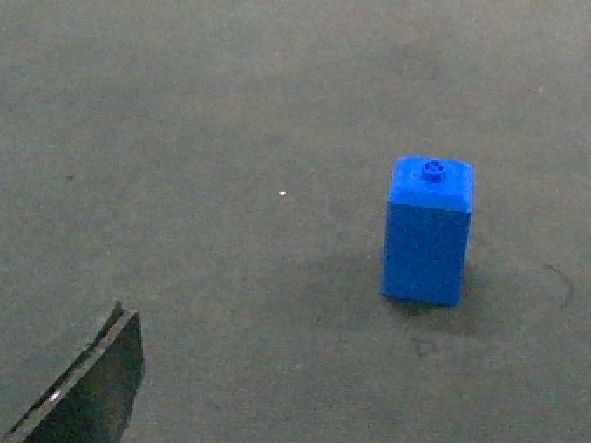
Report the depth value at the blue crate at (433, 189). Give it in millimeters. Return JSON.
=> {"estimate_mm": 371}
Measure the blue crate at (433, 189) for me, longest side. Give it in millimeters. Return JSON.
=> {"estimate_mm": 80}
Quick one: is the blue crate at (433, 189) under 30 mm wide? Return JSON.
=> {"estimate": false}
